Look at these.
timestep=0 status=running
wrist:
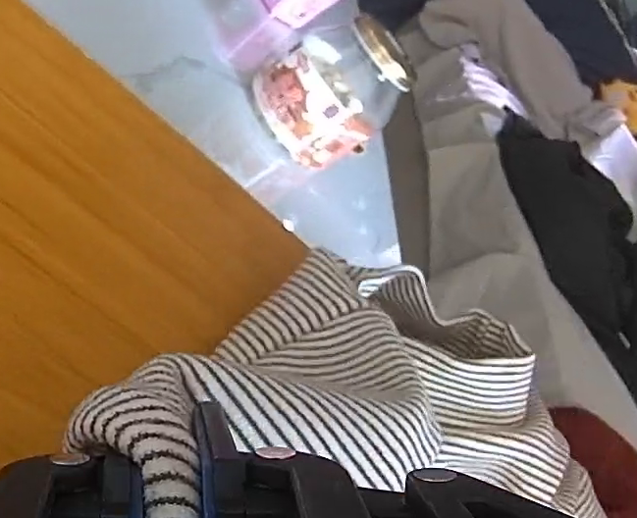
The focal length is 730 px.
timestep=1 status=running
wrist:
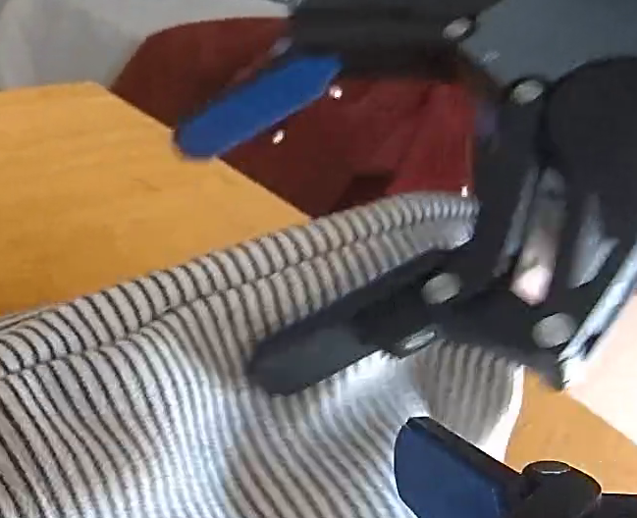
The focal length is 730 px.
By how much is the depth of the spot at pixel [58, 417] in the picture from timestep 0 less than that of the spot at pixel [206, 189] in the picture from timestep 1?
28.7 cm.

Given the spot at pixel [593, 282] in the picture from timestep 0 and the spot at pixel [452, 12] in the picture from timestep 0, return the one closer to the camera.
The spot at pixel [593, 282] in the picture from timestep 0.

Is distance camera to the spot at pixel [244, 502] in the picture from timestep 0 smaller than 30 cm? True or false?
True.

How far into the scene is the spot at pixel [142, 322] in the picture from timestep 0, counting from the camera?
25.6 cm.

